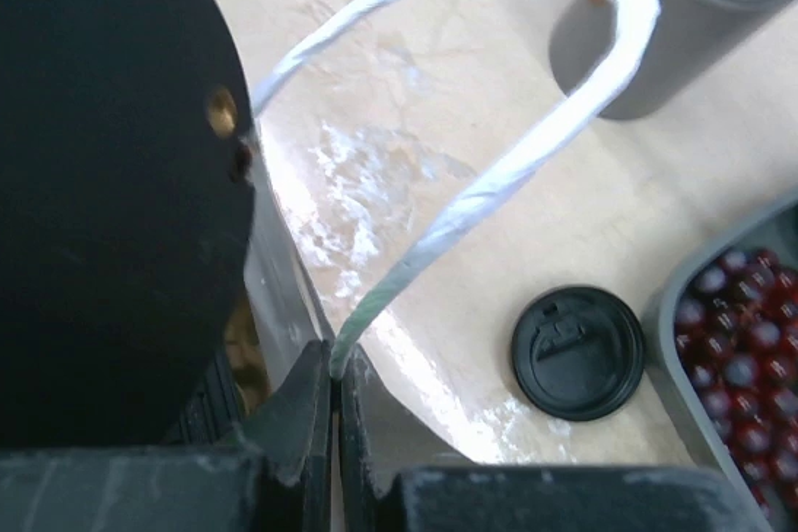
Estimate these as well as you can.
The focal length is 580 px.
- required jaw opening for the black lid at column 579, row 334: 8.9 centimeters
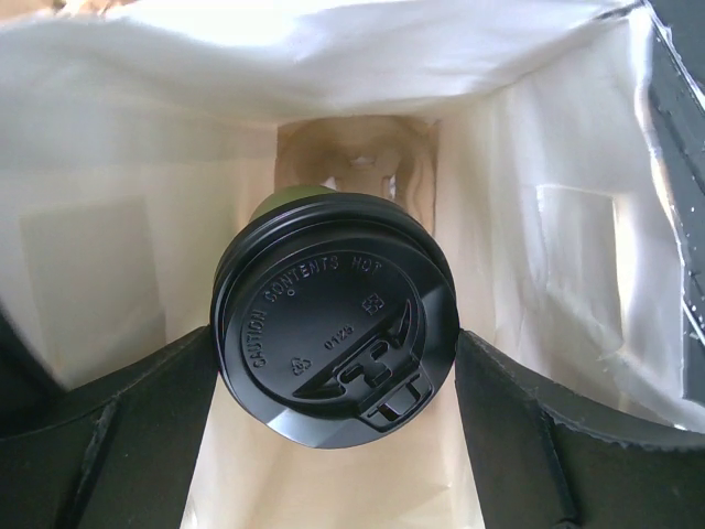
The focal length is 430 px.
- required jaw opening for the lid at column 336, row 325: 7.9 centimeters
